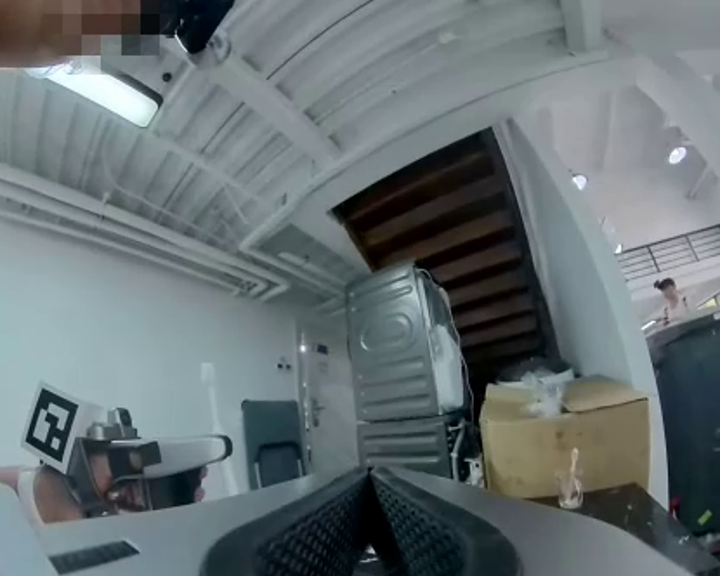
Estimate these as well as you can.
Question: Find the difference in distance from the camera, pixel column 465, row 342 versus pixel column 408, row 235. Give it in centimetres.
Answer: 40 cm behind.

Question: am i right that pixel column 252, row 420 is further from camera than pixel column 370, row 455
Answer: yep

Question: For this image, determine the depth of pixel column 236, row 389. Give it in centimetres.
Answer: The camera is 224 cm from pixel column 236, row 389.

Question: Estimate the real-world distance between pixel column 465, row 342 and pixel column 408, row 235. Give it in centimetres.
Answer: They're about 127 cm apart.

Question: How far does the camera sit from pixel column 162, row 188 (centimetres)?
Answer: Its depth is about 179 cm.

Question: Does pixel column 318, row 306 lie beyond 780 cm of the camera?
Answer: nope

